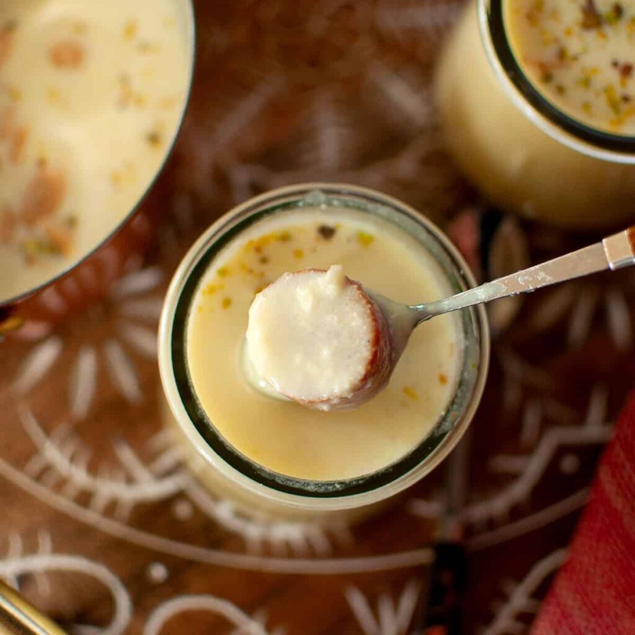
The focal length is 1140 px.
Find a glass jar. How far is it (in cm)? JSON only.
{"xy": [260, 478], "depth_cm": 26.1}
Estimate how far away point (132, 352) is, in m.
0.326
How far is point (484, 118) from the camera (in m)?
0.300
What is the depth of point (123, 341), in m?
0.327
